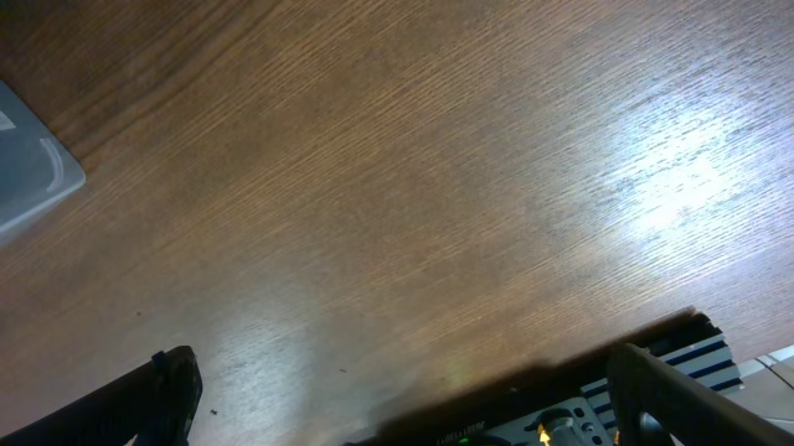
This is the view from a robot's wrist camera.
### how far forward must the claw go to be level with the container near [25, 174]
6.7 in ahead.

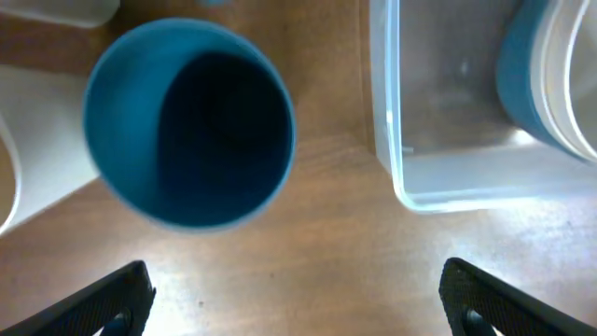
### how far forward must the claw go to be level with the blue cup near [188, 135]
5.8 in ahead.

